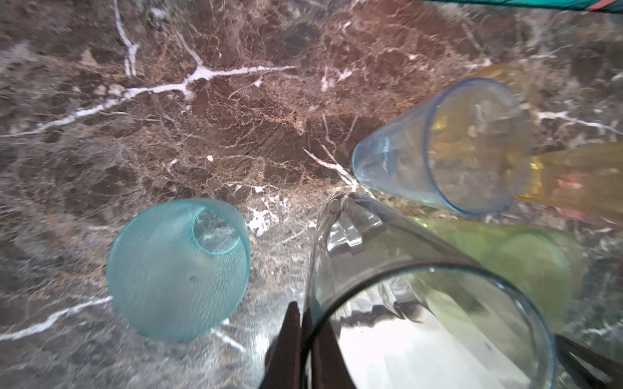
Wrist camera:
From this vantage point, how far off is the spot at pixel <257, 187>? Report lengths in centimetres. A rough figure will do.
about 25 cm

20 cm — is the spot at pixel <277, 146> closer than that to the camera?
no

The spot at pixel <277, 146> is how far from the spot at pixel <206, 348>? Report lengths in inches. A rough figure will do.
about 9 in

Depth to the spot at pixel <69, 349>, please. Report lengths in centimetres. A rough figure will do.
about 22 cm

